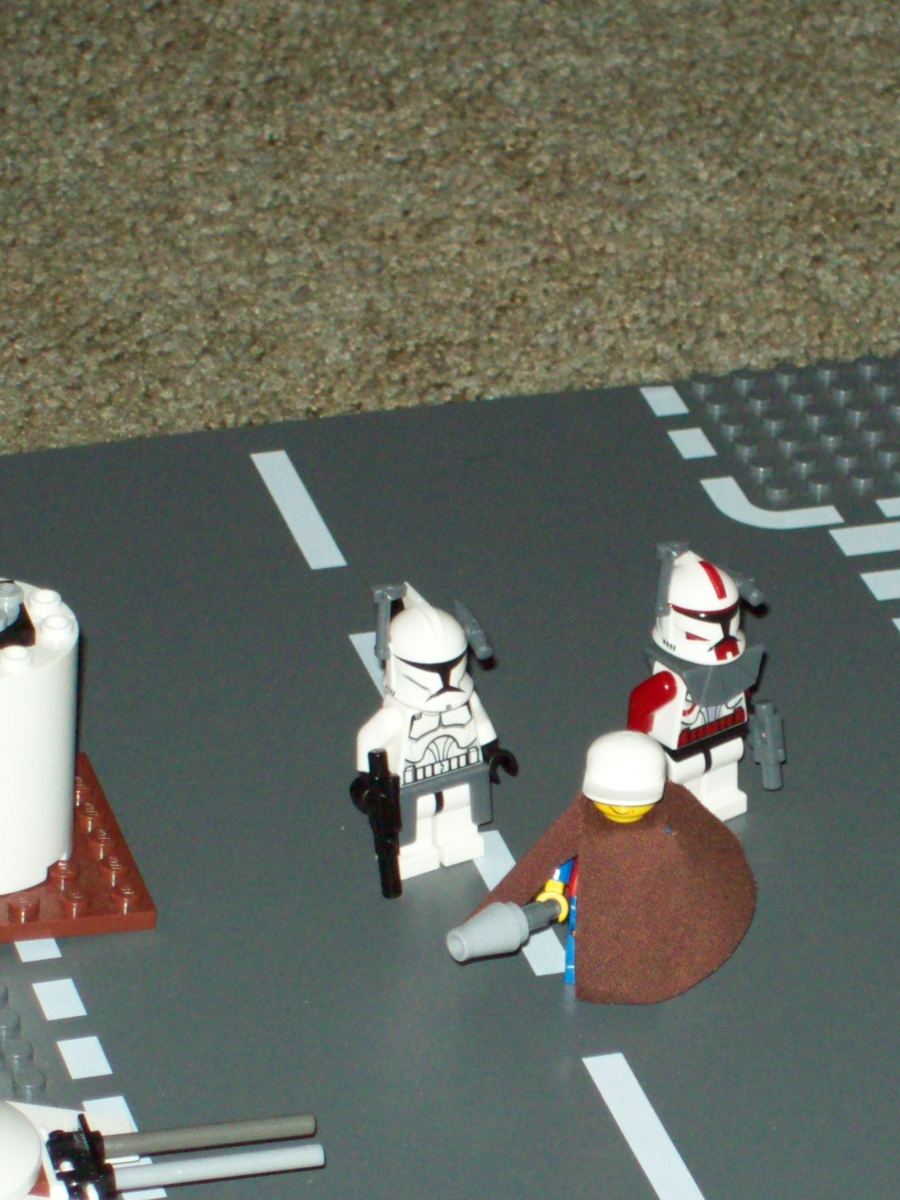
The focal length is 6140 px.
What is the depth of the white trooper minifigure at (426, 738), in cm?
95.5
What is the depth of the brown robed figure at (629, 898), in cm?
93.4
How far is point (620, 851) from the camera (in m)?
0.917
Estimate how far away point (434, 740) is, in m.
0.946
